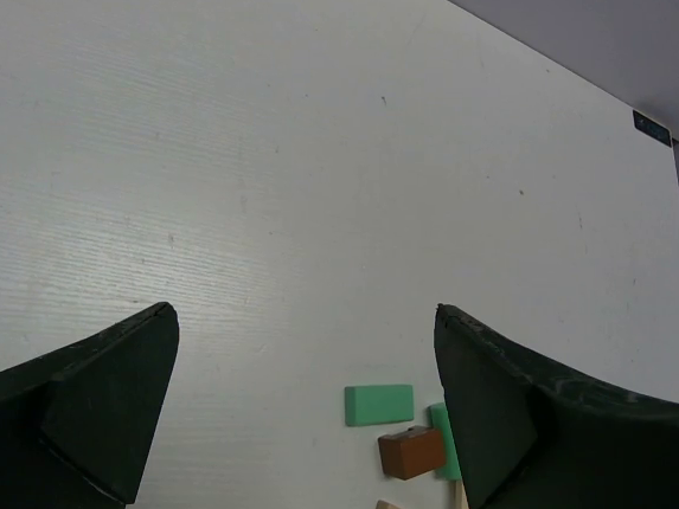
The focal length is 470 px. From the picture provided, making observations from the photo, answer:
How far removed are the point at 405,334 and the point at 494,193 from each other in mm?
209

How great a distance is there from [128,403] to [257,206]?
10.91 inches

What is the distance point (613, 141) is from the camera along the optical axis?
690mm

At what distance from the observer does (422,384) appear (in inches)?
16.67

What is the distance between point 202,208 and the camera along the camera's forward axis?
1.152 ft

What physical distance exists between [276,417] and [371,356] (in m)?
0.099

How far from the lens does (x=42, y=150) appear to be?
0.991ft

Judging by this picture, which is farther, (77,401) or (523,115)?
(523,115)

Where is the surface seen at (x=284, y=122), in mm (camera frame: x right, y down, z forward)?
(-48, -115, 405)

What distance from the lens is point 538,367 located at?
93 mm

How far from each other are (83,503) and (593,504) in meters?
0.090

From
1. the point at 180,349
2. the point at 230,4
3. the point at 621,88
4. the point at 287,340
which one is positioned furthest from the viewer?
the point at 621,88

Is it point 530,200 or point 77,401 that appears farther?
point 530,200

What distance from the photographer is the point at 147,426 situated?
0.396 ft

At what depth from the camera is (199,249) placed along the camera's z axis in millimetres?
344

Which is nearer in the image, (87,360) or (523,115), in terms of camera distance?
(87,360)

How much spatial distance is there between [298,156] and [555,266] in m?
0.344

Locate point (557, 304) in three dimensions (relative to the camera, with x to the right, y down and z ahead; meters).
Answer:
(0.253, 0.059, 0.546)

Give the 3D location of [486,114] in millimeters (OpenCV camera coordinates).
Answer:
(171, -164, 552)

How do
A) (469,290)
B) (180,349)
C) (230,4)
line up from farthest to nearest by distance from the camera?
(469,290), (230,4), (180,349)

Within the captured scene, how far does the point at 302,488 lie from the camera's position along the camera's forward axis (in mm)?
346

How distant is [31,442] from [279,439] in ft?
0.964

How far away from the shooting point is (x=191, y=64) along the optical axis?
1.216 ft
